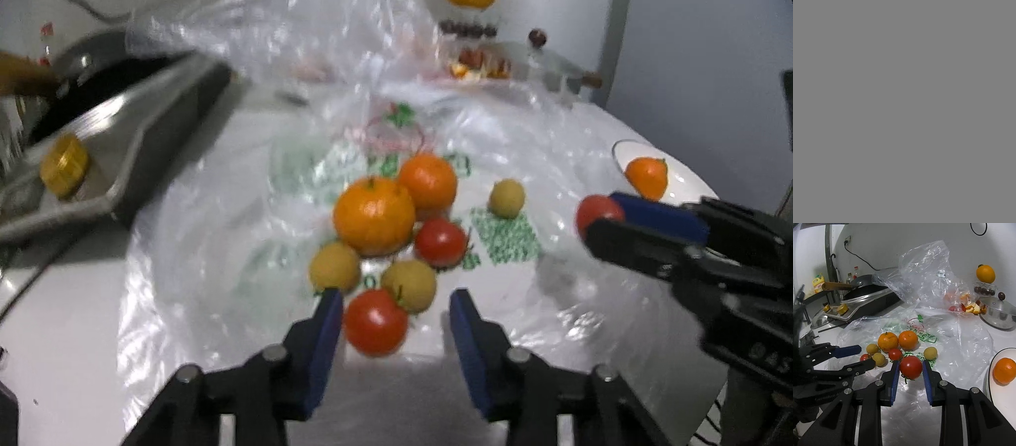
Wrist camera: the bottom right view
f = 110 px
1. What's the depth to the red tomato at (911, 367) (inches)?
4.3 in
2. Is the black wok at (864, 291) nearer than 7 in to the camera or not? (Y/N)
N
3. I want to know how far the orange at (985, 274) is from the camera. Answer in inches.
11.5 in
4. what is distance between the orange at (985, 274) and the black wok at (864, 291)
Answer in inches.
21.2 in
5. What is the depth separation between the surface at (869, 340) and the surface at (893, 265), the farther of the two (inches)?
12.7 in
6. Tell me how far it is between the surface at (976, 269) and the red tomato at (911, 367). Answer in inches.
23.6 in
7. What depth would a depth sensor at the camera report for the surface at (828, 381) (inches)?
3.5 in
